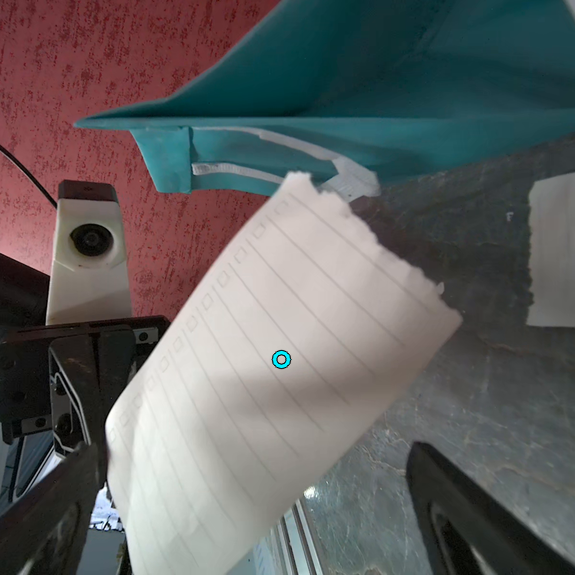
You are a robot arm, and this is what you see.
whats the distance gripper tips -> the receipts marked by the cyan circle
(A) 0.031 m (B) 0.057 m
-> A
